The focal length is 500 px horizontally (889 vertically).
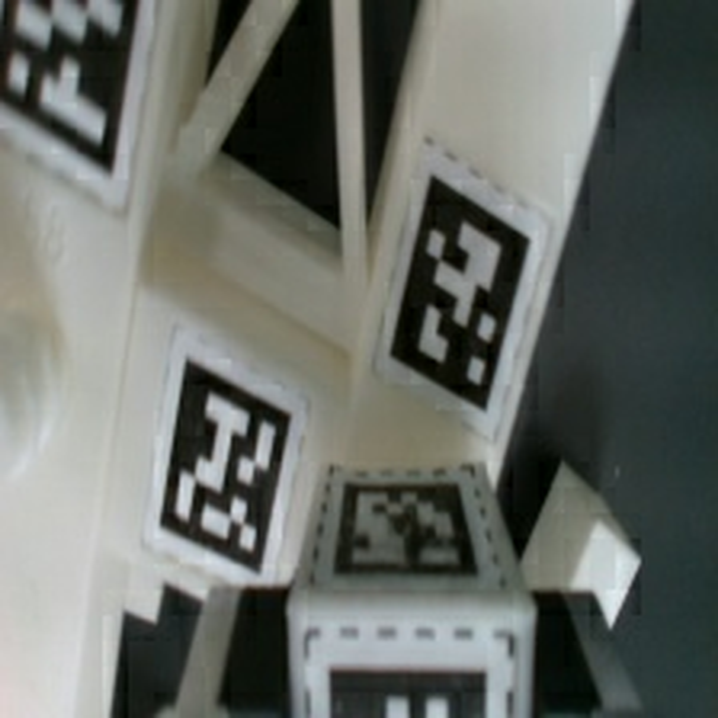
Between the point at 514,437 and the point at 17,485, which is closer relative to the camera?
the point at 17,485

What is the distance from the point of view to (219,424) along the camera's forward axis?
0.315 feet

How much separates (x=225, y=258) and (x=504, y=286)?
5.4 centimetres

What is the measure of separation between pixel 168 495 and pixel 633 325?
18.1cm

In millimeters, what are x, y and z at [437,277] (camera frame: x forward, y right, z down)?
(94, 14, -8)

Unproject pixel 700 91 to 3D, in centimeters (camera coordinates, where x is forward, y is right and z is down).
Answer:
(19.0, 12.6, -5.5)

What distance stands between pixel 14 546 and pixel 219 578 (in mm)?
39

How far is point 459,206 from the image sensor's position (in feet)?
0.303

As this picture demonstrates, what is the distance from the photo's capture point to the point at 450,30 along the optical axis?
0.289 ft

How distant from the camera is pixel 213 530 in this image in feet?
0.325

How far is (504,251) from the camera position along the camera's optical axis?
0.094 m

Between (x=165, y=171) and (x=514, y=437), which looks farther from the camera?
(x=514, y=437)

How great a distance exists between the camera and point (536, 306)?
3.76 inches

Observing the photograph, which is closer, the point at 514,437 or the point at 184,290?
the point at 184,290

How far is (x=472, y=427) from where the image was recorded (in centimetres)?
9.8

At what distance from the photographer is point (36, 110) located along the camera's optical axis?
0.086m

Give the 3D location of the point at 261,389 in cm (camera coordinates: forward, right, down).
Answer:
(9.5, -1.9, 0.4)

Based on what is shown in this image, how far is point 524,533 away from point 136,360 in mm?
171

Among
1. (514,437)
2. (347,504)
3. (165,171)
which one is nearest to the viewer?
(347,504)

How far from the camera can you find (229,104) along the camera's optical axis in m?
0.098

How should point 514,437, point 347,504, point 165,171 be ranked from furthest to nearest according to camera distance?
point 514,437 > point 165,171 > point 347,504

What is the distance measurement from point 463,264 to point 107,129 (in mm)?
64

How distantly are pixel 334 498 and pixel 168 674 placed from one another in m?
0.172
